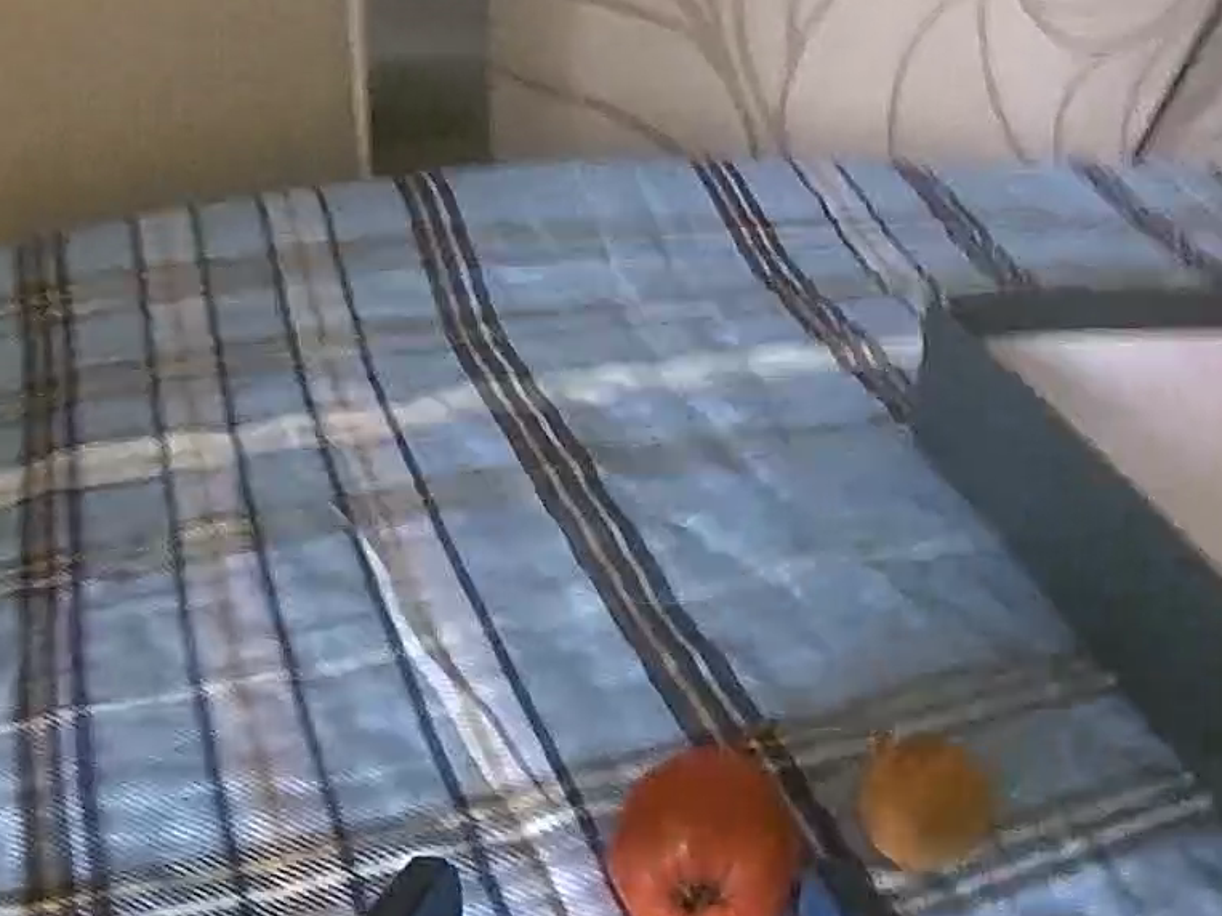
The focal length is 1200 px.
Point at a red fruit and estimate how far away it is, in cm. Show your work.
Location: (702, 849)
Opposite edges: (619, 895), (787, 812)
Size in pixels = sqrt((787 - 619)**2 + (895 - 812)**2) = 187 px
True size ~ 2.9 cm
Distance = focal length * true size / size in pixels = 1200 * 2.9 / 187 = 18.6 cm
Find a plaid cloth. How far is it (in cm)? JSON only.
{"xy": [124, 590], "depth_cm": 25.2}
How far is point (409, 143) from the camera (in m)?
0.458
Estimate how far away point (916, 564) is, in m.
0.268
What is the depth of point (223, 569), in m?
0.259
